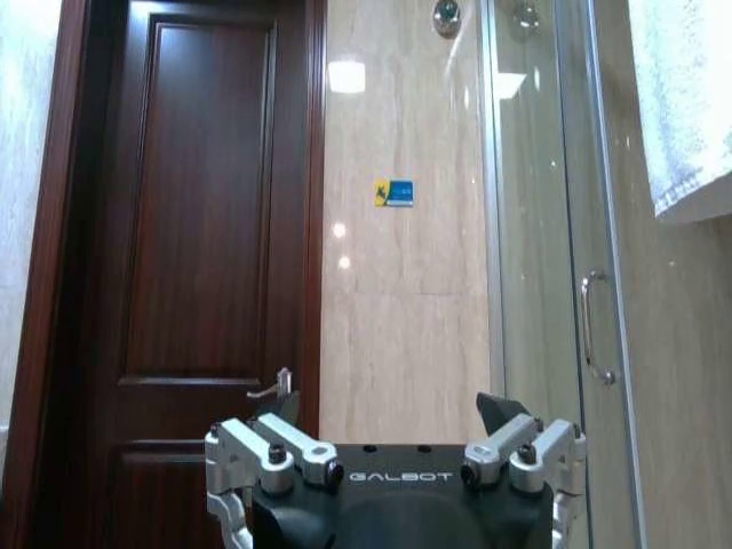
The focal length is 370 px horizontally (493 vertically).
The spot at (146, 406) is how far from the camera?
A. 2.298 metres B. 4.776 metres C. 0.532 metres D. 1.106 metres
D
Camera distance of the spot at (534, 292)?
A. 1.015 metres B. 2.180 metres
A
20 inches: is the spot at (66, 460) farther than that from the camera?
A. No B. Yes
B
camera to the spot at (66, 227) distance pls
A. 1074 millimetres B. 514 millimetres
A
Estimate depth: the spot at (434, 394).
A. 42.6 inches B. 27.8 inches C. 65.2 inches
A
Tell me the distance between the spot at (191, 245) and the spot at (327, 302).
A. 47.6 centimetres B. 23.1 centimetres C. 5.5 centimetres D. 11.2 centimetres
A
